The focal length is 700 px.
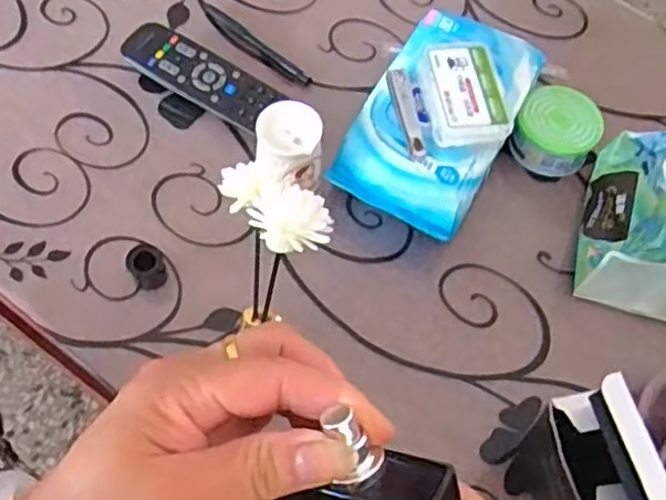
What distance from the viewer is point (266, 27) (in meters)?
0.64

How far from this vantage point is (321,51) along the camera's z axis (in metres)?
0.63

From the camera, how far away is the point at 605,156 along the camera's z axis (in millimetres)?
541

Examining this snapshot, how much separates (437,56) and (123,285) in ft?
0.94

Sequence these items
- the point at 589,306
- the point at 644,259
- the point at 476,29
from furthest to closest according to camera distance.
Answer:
the point at 476,29 > the point at 589,306 > the point at 644,259

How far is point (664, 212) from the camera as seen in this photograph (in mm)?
497

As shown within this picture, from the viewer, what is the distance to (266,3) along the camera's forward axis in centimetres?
65.6

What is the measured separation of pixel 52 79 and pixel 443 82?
33.6 cm

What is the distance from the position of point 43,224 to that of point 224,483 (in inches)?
14.69

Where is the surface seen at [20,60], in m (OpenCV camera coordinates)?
(-0.274, -0.166, 0.609)

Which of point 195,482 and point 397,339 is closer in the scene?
point 195,482

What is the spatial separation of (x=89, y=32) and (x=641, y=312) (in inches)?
20.51

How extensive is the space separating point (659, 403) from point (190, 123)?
1.346ft

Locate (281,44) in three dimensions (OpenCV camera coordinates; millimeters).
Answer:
(-46, -185, 626)

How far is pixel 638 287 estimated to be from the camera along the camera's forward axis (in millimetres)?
492

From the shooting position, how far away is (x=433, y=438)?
1.528 ft

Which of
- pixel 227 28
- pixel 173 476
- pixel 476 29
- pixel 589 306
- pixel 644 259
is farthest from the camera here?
pixel 227 28

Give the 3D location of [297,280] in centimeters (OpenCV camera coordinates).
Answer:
(-2.6, 2.2, 50.9)

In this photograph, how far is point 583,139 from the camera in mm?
543

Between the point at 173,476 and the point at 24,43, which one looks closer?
the point at 173,476

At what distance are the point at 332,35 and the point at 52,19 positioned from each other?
0.837 ft

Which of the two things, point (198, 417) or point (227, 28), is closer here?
point (198, 417)

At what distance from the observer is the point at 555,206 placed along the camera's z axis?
1.835 ft
